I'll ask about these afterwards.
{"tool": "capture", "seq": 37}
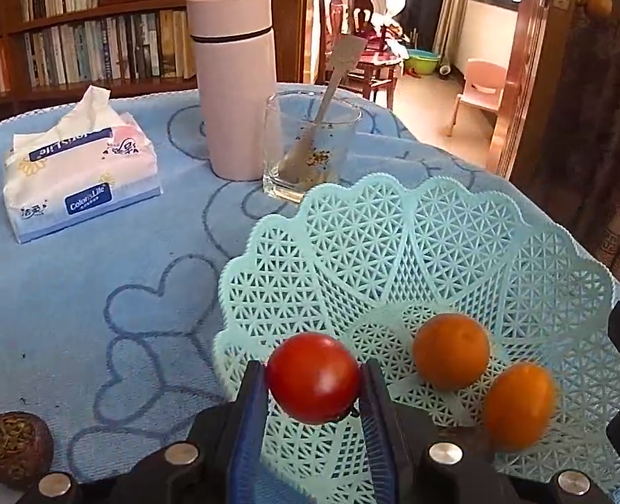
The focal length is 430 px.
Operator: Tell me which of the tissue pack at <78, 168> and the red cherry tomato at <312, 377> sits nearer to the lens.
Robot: the red cherry tomato
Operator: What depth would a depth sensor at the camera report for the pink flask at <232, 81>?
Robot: Roughly 30.0 cm from the viewpoint.
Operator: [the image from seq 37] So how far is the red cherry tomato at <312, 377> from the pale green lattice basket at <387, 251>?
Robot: Close to 16.1 cm.
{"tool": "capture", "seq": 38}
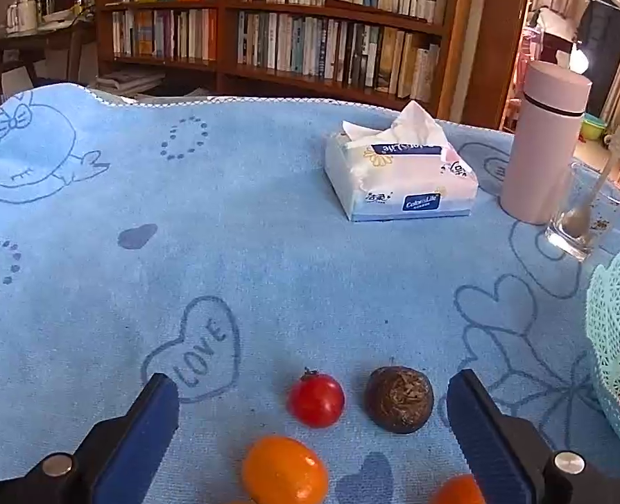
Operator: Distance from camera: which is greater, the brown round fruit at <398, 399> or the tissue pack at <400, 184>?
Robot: The tissue pack is farther.
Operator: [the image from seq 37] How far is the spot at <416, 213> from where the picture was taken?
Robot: Somewhere near 26.1 cm.
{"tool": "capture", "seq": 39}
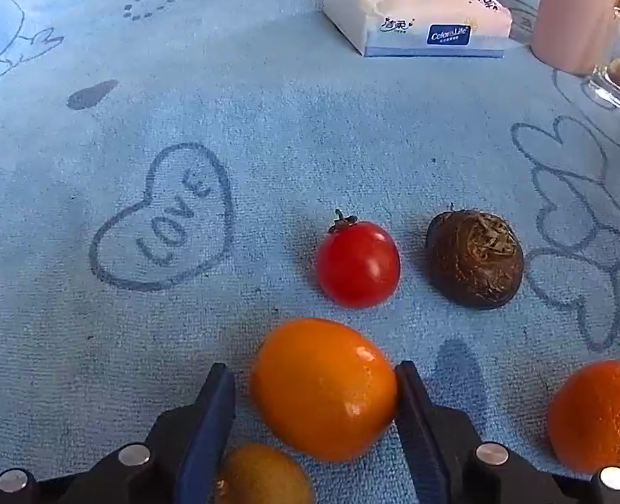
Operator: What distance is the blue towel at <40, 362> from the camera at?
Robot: It's 12.4 cm away.
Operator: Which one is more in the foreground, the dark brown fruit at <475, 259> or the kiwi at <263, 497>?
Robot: The kiwi, I think.
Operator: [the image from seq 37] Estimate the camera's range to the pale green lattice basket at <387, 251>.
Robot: That's 26.0 cm.
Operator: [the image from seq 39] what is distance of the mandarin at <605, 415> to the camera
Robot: 9.2 cm from the camera.
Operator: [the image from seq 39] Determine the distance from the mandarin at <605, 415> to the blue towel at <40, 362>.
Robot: I get 18.1 cm.
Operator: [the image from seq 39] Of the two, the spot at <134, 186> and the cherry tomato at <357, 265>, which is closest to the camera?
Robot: Closer: the cherry tomato at <357, 265>
